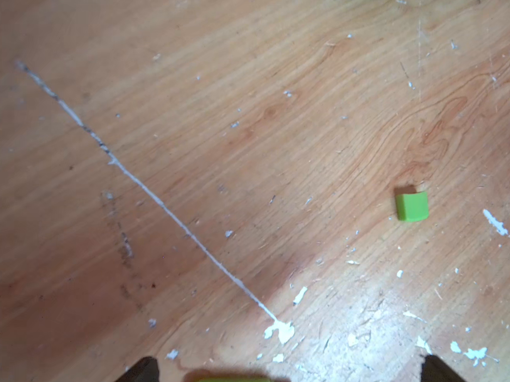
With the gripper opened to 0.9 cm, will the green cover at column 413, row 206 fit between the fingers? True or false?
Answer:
false
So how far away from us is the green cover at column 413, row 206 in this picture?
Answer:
16.2 cm.
